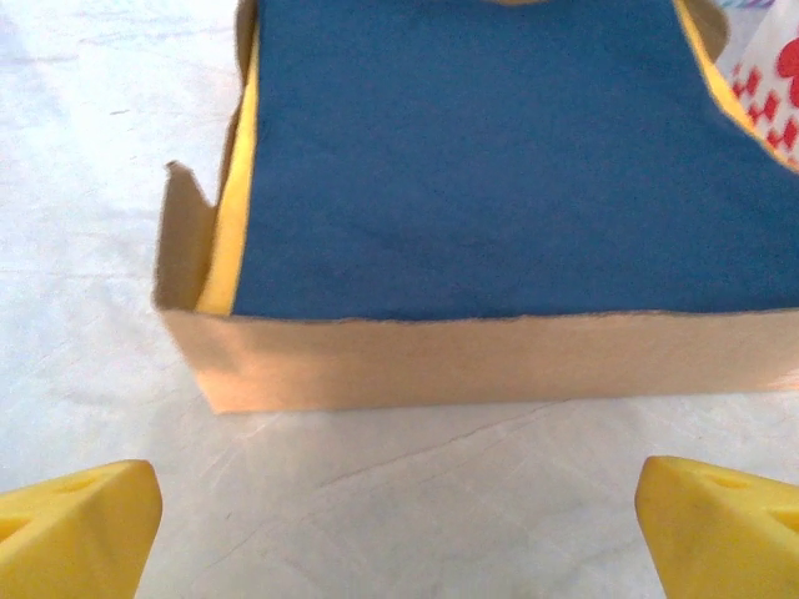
Q: which way does the white paper bag @ (764, 81) need to move to get to the cardboard box @ (251, 362)? left or right?
A: left
Q: To reach the white paper bag @ (764, 81) in this image, which way should the cardboard box @ (251, 362) go vertically?
A: up
Q: In comparison to the cardboard box @ (251, 362), how is the white paper bag @ (764, 81) placed relative to the camera: farther or closer?
A: farther
